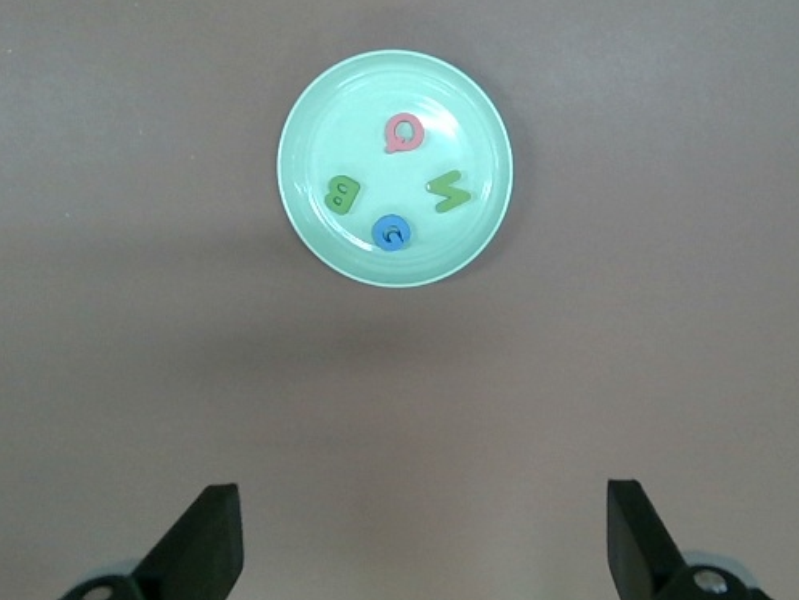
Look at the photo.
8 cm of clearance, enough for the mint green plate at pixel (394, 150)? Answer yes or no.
no
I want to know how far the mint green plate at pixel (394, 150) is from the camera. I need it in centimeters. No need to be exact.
54 cm
